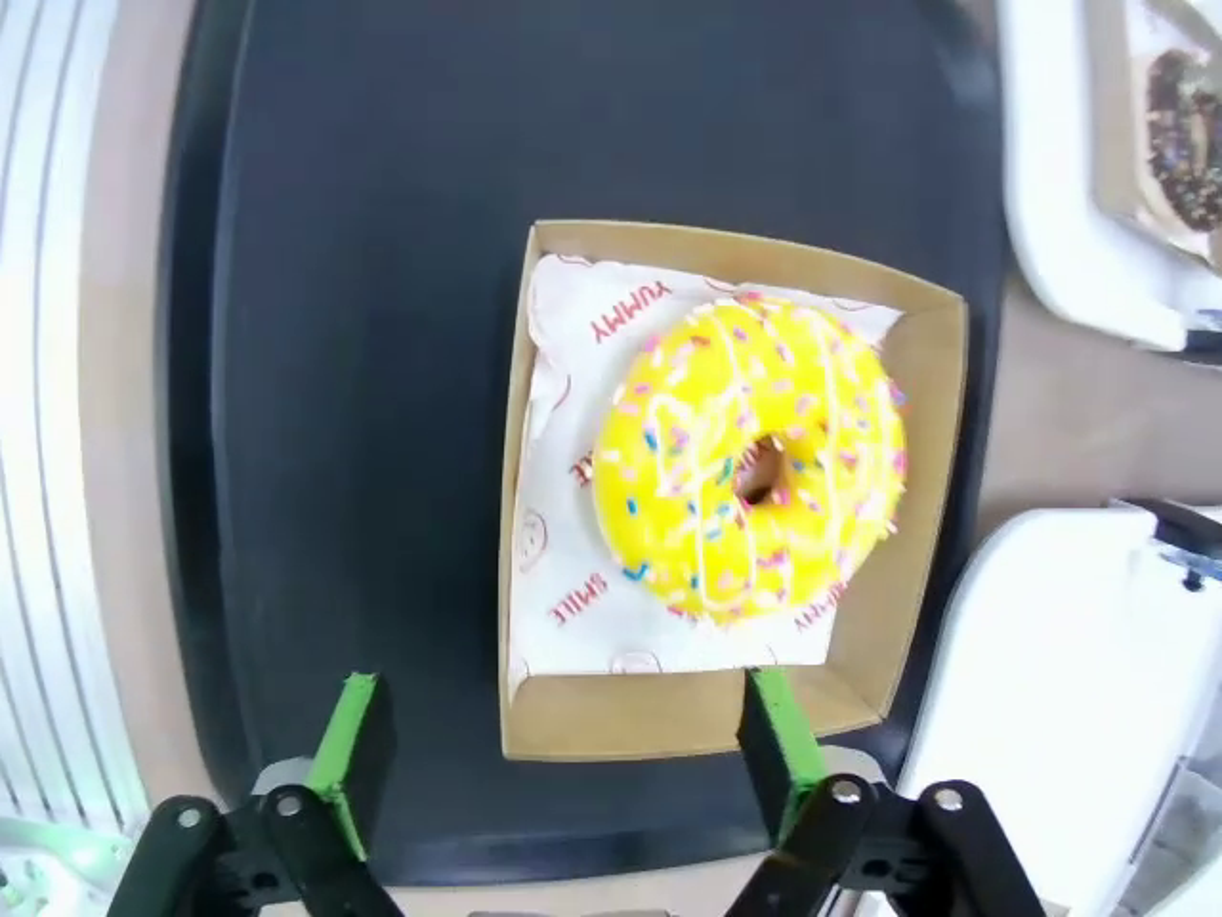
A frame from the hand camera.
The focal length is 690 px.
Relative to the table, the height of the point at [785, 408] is 0.037 m.
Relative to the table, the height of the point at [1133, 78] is 0.028 m.
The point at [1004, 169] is 0.018 m above the table.
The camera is 0.193 m above the table.
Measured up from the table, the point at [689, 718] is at 0.018 m.
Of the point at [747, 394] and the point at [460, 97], the point at [460, 97] is lower.
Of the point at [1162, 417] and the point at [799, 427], the point at [1162, 417] is lower.
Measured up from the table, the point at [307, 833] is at 0.115 m.
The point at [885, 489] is 0.037 m above the table.
